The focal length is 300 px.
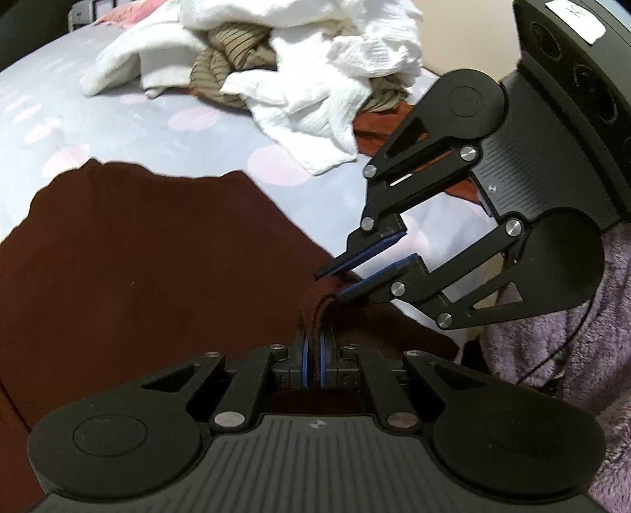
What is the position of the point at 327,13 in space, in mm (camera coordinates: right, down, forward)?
(13, -328, 284)

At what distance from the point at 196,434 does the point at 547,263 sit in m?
0.159

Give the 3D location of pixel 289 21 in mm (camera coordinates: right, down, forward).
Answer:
(-37, -311, 286)

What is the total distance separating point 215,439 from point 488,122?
17.4 centimetres

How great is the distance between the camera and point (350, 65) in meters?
0.311

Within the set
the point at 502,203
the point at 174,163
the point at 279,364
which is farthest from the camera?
the point at 174,163

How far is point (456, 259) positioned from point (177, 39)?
0.461 meters

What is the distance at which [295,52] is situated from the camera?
31.1cm

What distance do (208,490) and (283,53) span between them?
0.414 metres

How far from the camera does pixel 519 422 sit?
0.164 ft

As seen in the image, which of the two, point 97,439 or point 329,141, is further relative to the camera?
point 329,141

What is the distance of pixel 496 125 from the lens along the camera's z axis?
0.121m

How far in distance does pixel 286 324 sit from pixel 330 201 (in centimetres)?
14.8

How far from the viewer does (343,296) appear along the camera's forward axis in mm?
181

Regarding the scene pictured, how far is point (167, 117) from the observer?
0.333 meters

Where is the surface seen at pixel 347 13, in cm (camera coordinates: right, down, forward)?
(3.8, -32.3, 28.0)

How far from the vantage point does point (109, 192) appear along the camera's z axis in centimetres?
23.8

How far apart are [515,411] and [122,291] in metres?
0.253

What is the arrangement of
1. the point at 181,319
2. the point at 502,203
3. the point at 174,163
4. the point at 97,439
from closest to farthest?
the point at 97,439
the point at 502,203
the point at 181,319
the point at 174,163

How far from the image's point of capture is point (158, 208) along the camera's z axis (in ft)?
0.794

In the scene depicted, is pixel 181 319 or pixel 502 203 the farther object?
pixel 181 319

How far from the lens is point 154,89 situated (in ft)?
1.155
